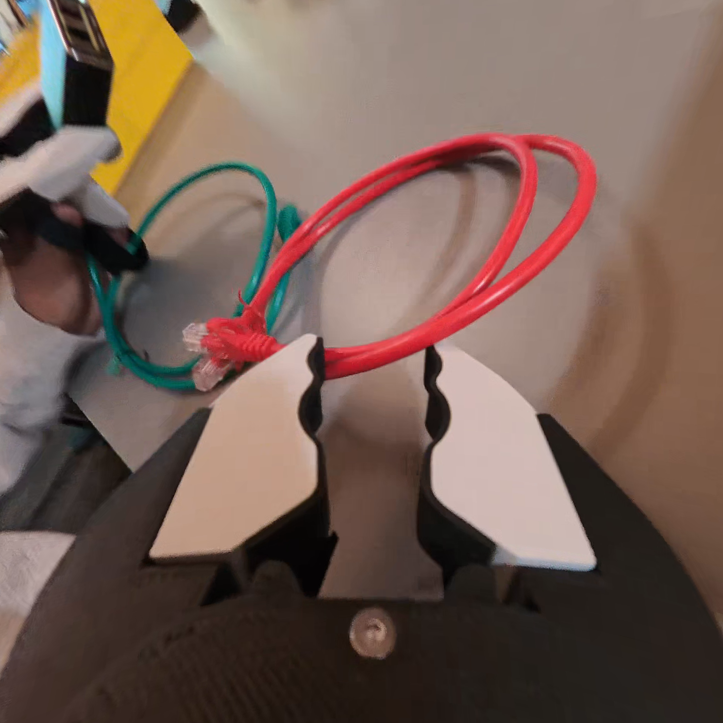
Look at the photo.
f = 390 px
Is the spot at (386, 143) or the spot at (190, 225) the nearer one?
the spot at (386, 143)

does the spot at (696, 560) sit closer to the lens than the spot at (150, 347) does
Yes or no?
yes

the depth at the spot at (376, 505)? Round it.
16 centimetres

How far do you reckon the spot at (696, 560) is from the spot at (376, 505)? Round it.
10 centimetres

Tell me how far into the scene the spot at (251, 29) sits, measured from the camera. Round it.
46 centimetres

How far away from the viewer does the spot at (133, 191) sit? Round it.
46 centimetres

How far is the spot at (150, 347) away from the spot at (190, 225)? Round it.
12 centimetres

